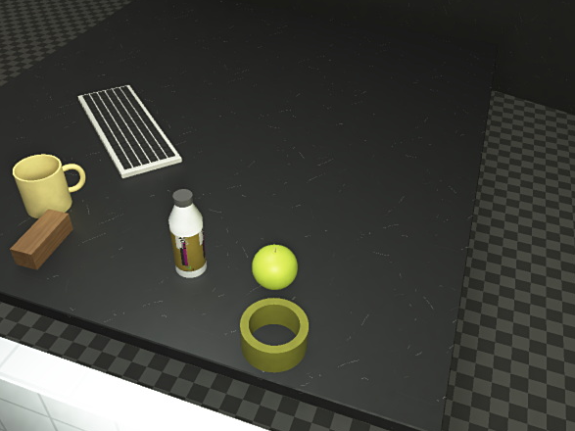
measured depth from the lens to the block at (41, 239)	94.6 cm.
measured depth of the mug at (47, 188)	100.3 cm.
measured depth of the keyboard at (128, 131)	124.6 cm.
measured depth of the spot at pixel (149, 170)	116.3 cm.
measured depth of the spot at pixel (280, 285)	89.5 cm.
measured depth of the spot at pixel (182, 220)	86.4 cm.
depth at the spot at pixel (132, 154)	117.9 cm.
